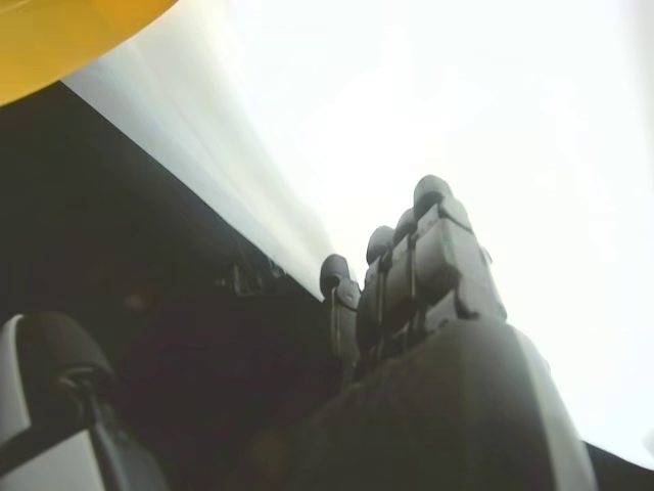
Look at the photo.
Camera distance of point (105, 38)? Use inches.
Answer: 12.0
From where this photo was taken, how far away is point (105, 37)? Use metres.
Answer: 0.306
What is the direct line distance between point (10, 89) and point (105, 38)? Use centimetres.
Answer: 9.2
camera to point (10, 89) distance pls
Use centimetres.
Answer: 26.9
